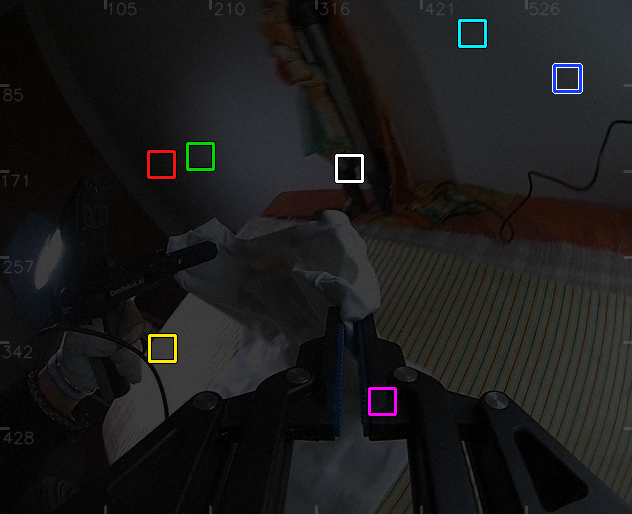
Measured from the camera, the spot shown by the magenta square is 7.4 cm away.
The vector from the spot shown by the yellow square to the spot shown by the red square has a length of 86.4 cm.
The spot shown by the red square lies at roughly 106.9 cm from the camera.
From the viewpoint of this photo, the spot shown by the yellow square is 49.3 cm away.
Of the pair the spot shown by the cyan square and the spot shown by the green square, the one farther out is the spot shown by the green square.
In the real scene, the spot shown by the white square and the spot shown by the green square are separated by 57.0 cm, point to point.
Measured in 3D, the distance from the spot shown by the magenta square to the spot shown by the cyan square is 31.0 cm.
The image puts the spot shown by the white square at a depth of 38.9 cm.
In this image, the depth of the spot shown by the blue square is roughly 16.4 cm.
